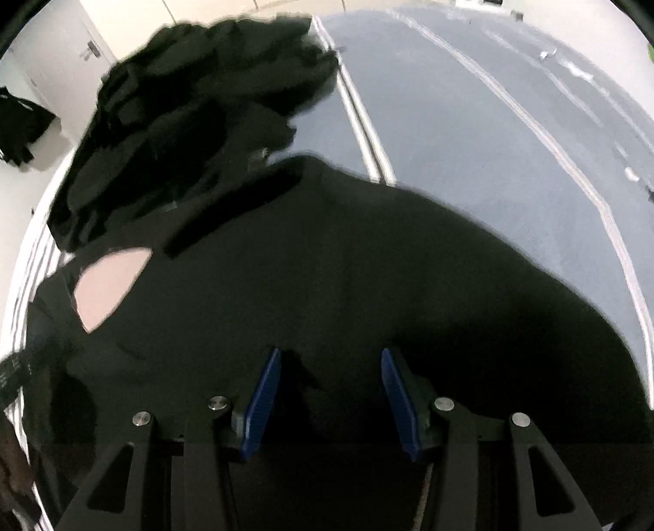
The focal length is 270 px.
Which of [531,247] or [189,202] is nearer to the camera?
[531,247]

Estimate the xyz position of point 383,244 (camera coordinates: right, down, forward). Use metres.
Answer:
(0.028, -0.011, 0.133)

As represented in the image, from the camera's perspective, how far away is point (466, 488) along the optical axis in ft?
0.121

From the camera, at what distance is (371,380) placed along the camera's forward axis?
4.24 inches

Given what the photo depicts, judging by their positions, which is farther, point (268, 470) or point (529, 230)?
point (529, 230)

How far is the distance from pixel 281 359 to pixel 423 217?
10.2 centimetres

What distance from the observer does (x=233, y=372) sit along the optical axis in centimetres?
12.0

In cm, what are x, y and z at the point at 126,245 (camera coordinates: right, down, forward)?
(-18.6, -2.3, 19.7)

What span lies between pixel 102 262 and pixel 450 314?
303 millimetres

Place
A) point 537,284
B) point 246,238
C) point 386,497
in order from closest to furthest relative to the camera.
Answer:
1. point 386,497
2. point 537,284
3. point 246,238

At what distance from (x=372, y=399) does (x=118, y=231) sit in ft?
0.864

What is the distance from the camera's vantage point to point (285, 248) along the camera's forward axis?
15.0 centimetres

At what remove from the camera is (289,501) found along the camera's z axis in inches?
2.93

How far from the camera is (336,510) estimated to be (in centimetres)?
7.1

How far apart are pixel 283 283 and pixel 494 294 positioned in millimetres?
106

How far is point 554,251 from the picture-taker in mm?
125

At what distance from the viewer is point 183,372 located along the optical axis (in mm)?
122

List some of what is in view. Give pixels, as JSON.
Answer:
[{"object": "dark garment", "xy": [14, 126]}]
